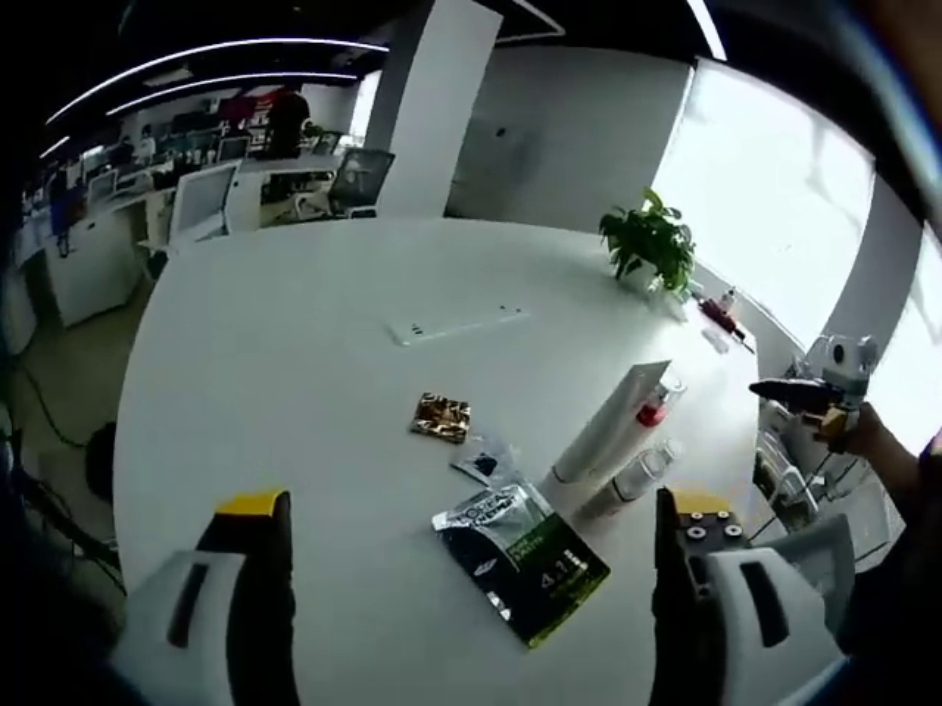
Which would be the incorrect pick if the instruction was 'take the one on the right in this view', the small gold packet at (443,418) or the potted plant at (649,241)?
Answer:
the small gold packet
Approaching the potted plant to sweep it over to the small gold packet at (443,418): come at it from the right or left, in camera terms?
Answer:
right
If an editor dragged the two together until they overlapped, respecting occlusion by depth, which of the small gold packet at (443,418) or the potted plant would get covered?
Answer:
the potted plant
Which of the potted plant or the small gold packet at (443,418) sits with a smaller gap to the image's upper border?
Answer:
the potted plant
If detections are sorted by top-left-origin y in descending order, which comes first, the potted plant or the small gold packet at (443,418)?
Answer:
the small gold packet
